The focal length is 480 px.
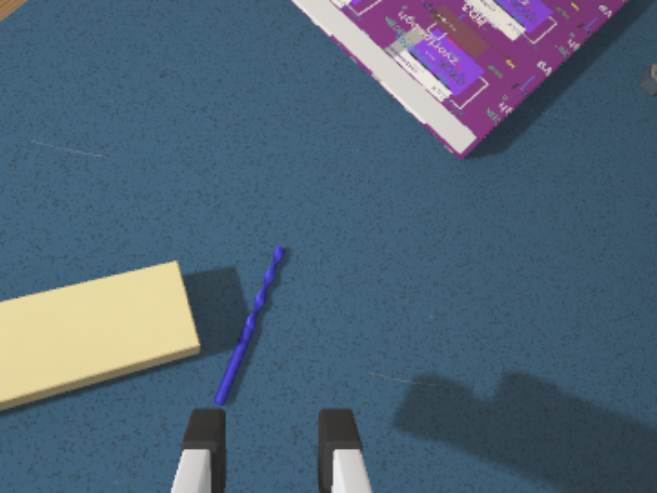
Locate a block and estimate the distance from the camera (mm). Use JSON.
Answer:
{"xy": [31, 348], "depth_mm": 153}

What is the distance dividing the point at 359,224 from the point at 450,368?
2.95 inches

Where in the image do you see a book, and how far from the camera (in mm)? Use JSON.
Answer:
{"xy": [459, 6], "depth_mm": 271}

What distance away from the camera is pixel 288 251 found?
0.699 ft

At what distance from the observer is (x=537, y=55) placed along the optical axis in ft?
0.89

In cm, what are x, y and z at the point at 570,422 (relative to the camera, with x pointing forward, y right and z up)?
(22.1, 10.4, -7.7)

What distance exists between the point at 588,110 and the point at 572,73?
2.5 centimetres

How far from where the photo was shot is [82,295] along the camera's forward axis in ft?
0.54

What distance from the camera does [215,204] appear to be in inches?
8.33

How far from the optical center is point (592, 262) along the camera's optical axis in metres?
0.26

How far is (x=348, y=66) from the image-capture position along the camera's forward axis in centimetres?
26.1

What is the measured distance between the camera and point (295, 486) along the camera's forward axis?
0.18 metres

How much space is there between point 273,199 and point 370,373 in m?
0.09

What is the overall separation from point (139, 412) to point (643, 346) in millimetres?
232

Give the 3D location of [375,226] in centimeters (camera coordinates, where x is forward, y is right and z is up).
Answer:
(23.0, 2.1, 0.9)

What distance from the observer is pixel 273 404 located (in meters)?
0.19
